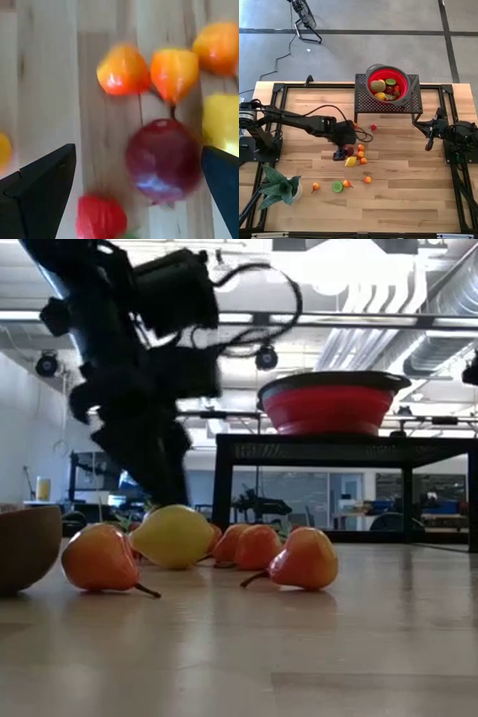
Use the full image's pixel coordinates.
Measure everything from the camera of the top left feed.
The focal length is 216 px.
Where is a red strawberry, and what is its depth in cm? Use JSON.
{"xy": [101, 216], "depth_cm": 12.7}
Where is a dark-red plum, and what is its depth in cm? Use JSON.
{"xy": [164, 159], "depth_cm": 11.1}
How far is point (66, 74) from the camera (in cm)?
15.4
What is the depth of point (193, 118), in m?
0.15
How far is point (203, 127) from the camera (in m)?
0.13
